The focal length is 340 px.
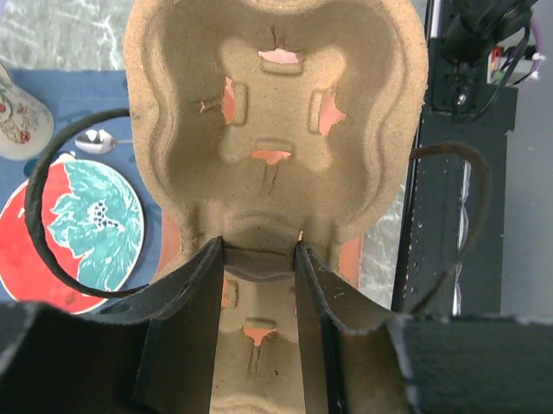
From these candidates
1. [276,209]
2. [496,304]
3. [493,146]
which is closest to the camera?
[276,209]

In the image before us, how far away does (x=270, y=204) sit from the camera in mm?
147

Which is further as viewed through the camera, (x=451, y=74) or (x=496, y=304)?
(x=451, y=74)

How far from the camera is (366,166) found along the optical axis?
13.0 cm

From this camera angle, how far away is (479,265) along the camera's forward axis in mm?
428

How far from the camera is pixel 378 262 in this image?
444 mm

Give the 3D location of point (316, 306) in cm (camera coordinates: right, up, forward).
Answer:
(1.0, -2.4, 8.4)

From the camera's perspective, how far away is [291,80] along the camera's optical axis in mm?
150

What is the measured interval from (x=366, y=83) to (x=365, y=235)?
34.6 cm

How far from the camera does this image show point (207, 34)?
0.427 ft

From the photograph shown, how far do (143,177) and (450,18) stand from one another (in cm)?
53.5

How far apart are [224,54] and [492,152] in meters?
0.446

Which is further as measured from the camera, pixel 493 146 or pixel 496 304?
pixel 493 146

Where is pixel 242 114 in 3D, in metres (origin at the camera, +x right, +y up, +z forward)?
(-0.015, 0.044, 0.157)

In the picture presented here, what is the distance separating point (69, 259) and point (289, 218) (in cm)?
44.3

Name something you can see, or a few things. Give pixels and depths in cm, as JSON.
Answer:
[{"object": "spoon", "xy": [91, 141], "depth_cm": 49.7}, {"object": "cup carrier", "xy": [276, 112], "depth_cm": 15.7}]

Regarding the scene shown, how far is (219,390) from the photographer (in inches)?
6.26

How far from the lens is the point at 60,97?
0.531m
